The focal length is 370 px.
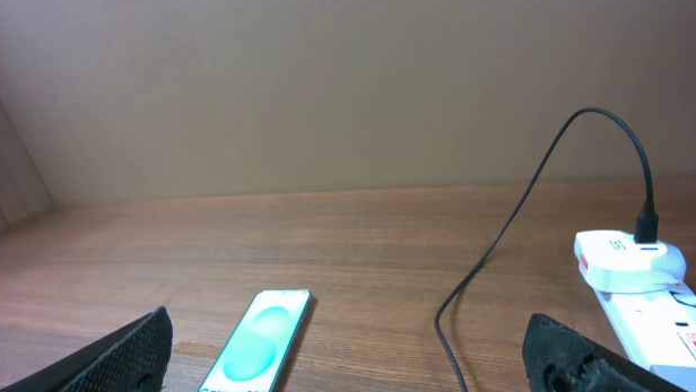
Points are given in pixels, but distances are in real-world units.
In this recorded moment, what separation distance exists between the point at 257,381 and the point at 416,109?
442 millimetres

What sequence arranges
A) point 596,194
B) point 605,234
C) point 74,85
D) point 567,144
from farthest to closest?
point 74,85 > point 567,144 > point 596,194 > point 605,234

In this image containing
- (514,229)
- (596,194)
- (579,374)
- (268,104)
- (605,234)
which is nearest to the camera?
(579,374)

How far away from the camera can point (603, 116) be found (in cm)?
51.3

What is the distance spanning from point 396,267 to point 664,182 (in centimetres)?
40.0

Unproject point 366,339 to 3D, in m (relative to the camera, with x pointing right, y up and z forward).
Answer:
(0.017, -0.134, 0.340)

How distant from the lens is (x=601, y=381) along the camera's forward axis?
0.067 meters

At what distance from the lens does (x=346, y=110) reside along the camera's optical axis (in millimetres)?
612

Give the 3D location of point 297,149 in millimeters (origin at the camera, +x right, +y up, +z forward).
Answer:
(-92, 85, 673)

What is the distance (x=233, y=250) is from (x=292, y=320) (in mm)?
214

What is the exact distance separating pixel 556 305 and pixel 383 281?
17.2 cm

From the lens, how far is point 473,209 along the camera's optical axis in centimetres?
52.8

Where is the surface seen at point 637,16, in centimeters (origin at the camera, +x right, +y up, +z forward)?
(36.2, 22.4, 45.3)

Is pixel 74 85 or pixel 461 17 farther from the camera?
pixel 74 85

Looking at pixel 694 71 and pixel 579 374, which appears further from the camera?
pixel 694 71

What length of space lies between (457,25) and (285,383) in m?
0.492

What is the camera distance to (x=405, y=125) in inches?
23.54

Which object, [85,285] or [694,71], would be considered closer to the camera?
[694,71]

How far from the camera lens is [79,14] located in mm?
668

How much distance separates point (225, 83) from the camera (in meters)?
0.650

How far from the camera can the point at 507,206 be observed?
0.517 meters

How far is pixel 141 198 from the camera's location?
84.4 cm

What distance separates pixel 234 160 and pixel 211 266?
0.271 m
